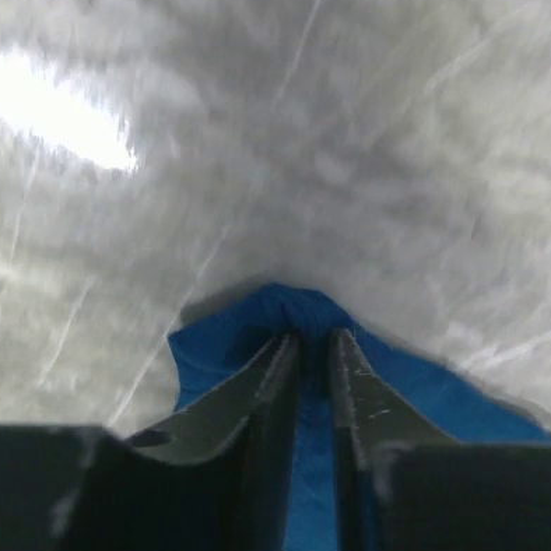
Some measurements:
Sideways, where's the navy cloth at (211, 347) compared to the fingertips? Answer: 2.7 cm to the left
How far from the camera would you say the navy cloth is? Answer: approximately 14.9 cm
